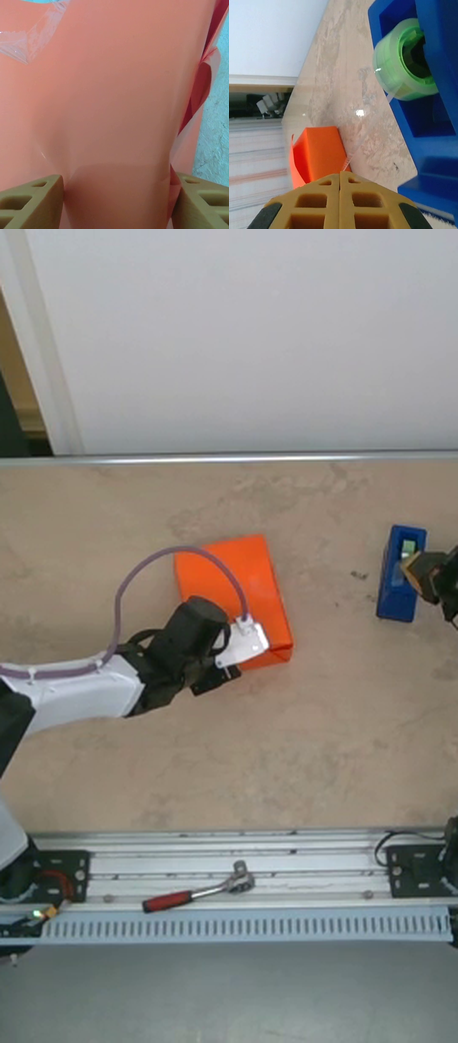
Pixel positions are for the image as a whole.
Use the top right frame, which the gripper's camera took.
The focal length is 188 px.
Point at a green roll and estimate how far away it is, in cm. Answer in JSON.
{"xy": [398, 66], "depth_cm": 10.1}
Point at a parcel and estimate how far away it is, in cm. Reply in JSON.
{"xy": [319, 148], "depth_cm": 31.1}
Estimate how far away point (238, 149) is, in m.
0.860
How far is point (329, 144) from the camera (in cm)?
32.3
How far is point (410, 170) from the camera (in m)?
0.199
